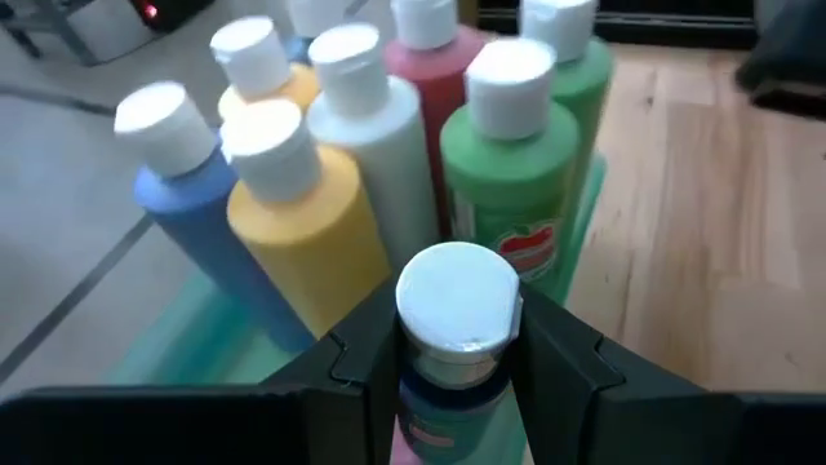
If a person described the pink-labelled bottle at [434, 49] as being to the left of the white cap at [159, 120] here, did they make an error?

yes

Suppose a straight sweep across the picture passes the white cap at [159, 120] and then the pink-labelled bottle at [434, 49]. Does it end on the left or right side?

right

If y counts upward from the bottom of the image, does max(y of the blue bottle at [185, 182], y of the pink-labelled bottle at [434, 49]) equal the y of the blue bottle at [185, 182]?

no

